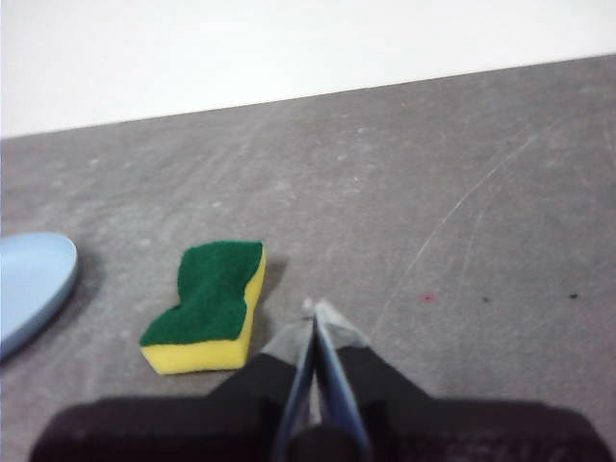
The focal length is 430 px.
how far is the sponge seen at (204, 332) away from the gripper tips
Round it. Tell me briefly.
The fingertips are 16 centimeters from the sponge seen at (204, 332).
how far is the hand from the plate seen at (39, 260) at the finger tips
Round it. Tell me briefly.
About 40 centimeters from the plate seen at (39, 260).
